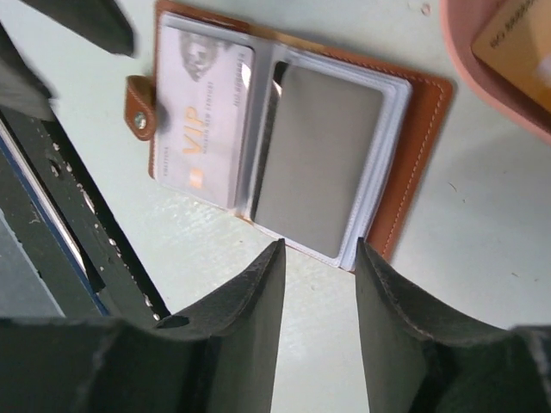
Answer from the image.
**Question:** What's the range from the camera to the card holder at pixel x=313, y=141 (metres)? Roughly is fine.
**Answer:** Somewhere near 0.17 m.

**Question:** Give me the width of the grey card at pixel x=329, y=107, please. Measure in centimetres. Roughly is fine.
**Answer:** I'd say 5 cm.

